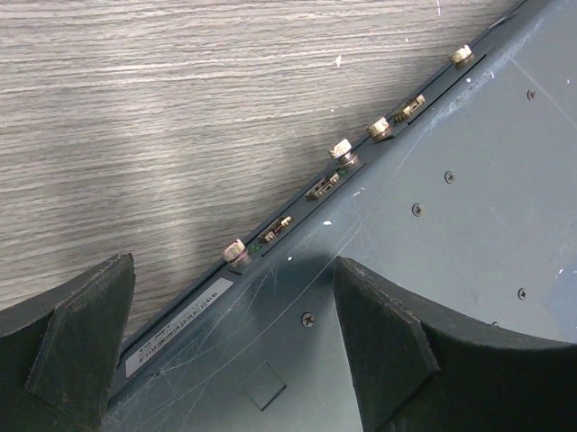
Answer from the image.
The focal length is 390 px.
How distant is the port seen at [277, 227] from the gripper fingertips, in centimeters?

Approx. 2.8 cm.

